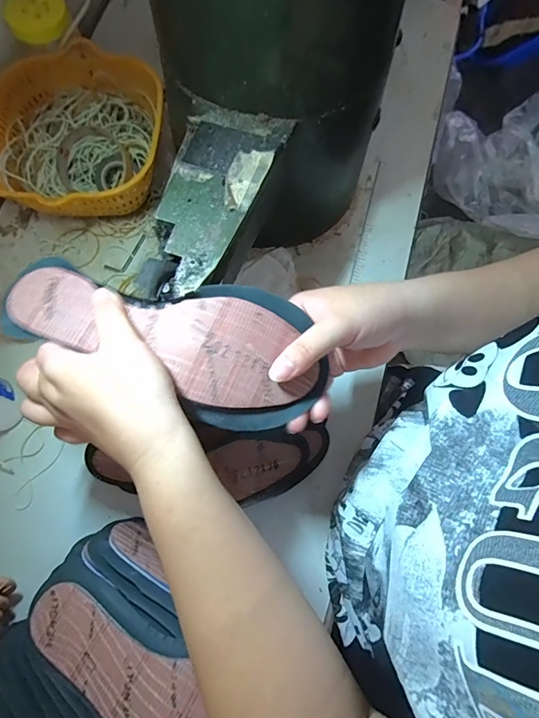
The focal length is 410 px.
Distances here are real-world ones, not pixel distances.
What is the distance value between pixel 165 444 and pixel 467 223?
138.6cm

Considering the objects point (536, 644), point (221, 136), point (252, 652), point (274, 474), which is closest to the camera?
point (536, 644)

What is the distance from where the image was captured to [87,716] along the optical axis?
0.31 m

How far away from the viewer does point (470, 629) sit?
0.18 metres

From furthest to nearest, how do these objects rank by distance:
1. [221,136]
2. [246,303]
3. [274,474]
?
[274,474], [221,136], [246,303]

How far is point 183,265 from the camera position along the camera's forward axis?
0.30 metres

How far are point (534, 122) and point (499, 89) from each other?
25.0 centimetres

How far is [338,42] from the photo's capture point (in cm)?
29.6

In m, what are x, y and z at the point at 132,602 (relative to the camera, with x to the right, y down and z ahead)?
(-0.115, 0.204, 0.337)

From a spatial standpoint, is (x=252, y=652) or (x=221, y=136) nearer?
(x=252, y=652)

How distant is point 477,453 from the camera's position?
0.25 metres

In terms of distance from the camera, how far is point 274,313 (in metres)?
0.30

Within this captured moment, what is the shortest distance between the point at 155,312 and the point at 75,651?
27.9 centimetres

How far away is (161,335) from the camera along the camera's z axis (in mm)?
277

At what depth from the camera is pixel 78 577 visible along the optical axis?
13.74 inches

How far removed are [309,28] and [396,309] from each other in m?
0.20

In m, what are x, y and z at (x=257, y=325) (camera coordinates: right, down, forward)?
(-0.009, -0.024, 0.291)

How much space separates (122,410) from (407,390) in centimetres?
38.5

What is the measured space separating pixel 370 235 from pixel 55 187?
1.251ft

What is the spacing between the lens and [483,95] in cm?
147.6

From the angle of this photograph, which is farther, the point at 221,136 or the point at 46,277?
the point at 221,136

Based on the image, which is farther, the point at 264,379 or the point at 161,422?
the point at 264,379

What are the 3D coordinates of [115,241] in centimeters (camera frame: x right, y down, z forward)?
(-19.4, -14.8, 50.8)
